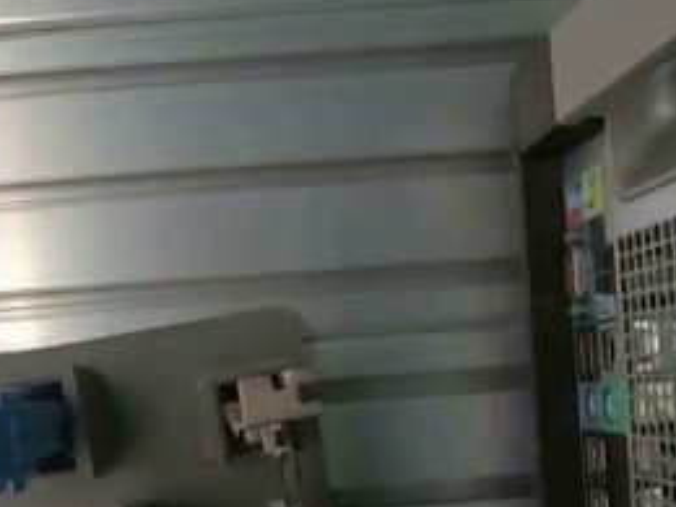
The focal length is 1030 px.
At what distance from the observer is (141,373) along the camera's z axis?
0.36 meters

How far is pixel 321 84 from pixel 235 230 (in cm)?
6.1

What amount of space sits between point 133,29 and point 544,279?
0.560 feet

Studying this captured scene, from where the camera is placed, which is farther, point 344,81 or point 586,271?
point 344,81

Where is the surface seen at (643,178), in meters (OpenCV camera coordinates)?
(0.088, -0.021, 0.315)

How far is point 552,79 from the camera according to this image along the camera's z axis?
341 millimetres

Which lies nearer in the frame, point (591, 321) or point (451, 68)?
point (591, 321)

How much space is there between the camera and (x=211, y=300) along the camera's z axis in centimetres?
37.0

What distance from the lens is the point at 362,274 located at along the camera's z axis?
1.243 ft

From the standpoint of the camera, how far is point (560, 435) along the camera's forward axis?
364mm

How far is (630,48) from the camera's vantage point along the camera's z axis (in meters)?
0.28

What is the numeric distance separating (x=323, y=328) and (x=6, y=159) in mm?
130

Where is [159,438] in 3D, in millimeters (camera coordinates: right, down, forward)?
(-63, 65, 354)

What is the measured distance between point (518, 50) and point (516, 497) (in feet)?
0.53

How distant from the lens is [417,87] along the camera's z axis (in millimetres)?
390

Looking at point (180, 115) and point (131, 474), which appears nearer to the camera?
point (131, 474)

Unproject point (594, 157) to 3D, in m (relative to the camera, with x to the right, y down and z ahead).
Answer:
(0.081, -0.030, 0.348)

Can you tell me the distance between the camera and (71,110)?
37.2cm

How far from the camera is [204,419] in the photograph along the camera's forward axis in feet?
1.15

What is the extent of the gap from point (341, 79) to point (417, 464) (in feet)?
0.47

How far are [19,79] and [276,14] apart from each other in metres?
0.10
